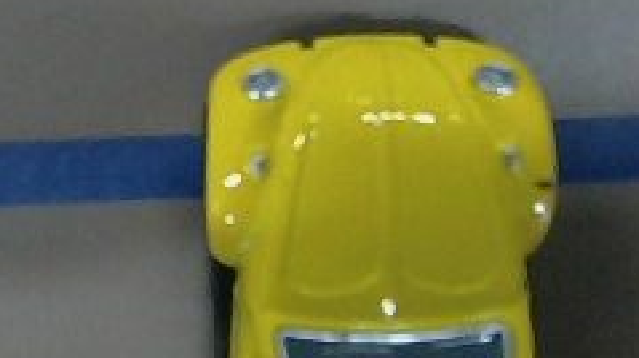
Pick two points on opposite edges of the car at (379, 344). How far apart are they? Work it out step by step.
True size ≈ 4.3 cm
Endpoints: (223, 344), (533, 344)
Size in pixels = 533 − 223 = 310 px
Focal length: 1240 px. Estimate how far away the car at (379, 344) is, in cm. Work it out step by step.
Distance = focal length × true size / size in pixels = 1240 × 4.3 / 310 = 17.2 cm
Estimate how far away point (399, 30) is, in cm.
18.7
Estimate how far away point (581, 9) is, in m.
0.186
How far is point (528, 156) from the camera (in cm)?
16.7
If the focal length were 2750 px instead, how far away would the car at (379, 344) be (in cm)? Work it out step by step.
Distance = focal length × true size / size in pixels = 2750 × 4.3 / 310 = 38.1 cm
